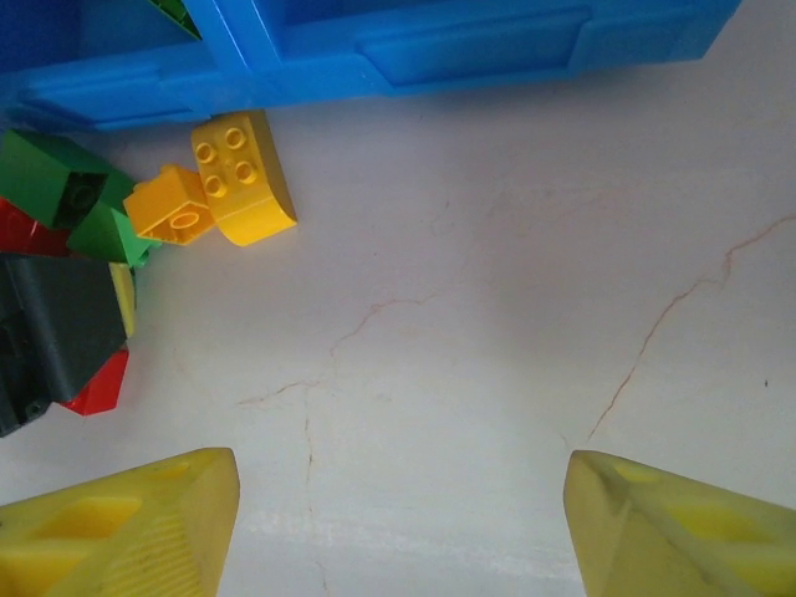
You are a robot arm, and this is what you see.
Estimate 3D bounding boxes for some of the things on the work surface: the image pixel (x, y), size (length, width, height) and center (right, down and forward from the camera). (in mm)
1. yellow toy block: [172, 208], [34, 22, 32], [-100, -42, 226] mm
2. yellow toy block: [243, 179], [55, 34, 23], [-69, -55, 223] mm

